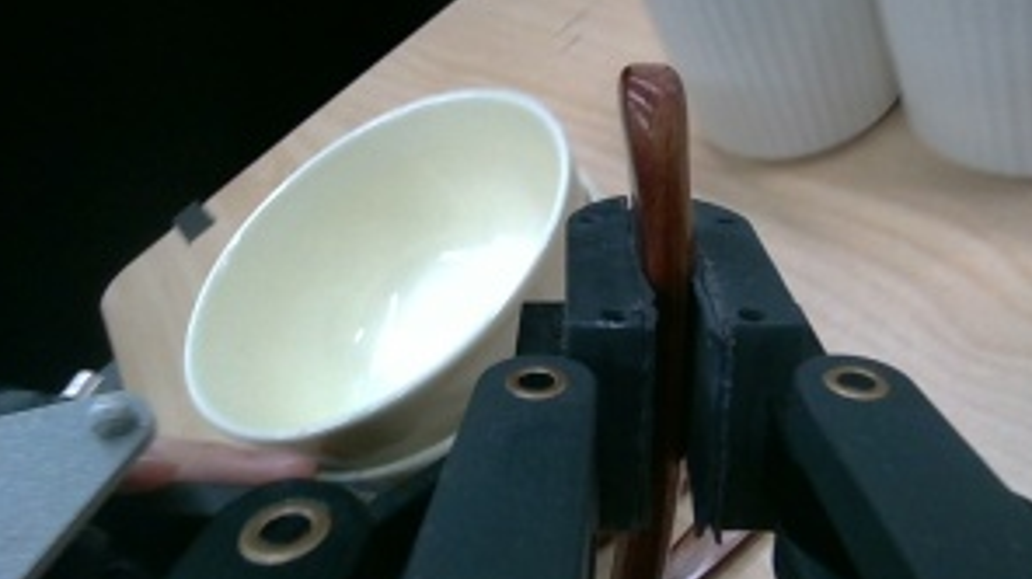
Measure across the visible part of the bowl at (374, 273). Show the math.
True size ≈ 11.7 cm
Edge pixels: (260, 445), (522, 96)
Size in pixels = √((522 − 260)² + (445 − 96)²) = 436 px
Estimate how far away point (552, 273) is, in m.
0.18
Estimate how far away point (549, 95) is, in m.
0.40
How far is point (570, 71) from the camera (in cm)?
41.2
